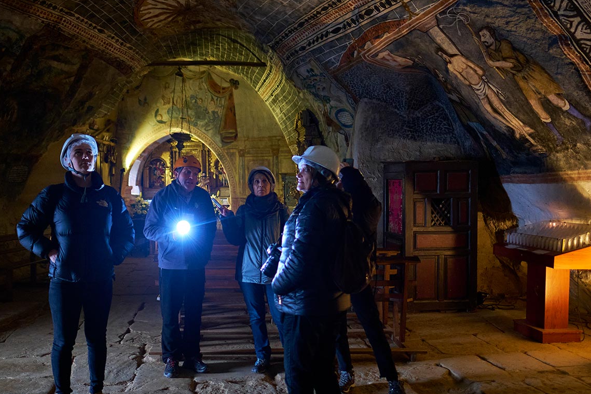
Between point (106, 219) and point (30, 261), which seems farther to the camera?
point (30, 261)

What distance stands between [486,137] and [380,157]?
5.57 ft

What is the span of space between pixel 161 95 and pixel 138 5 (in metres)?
7.49

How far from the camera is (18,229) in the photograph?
3501mm

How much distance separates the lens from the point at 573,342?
5.85 metres

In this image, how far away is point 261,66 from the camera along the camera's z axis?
12.0 m

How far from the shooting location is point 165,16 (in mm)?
9724

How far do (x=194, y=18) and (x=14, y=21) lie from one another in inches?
124

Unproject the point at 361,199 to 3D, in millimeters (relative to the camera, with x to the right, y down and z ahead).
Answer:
(475, 20, 4046)

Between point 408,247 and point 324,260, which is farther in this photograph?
point 408,247

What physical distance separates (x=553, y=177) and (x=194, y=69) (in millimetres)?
11278

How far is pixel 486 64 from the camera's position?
231 inches

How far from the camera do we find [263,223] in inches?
181

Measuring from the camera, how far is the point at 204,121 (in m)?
17.1

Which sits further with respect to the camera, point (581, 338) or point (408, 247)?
point (408, 247)

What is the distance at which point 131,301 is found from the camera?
309 inches

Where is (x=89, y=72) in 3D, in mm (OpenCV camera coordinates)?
(-3944, -2373, 10412)

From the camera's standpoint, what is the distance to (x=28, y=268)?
400 inches

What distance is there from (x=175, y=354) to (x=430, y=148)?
508 centimetres

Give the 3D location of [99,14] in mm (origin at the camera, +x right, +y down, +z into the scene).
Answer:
(-3348, -3106, 9319)

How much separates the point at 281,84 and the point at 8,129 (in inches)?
203

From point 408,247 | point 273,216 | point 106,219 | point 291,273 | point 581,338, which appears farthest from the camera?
point 408,247

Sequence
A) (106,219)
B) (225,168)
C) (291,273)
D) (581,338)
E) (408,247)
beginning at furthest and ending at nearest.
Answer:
(225,168) > (408,247) > (581,338) > (106,219) > (291,273)
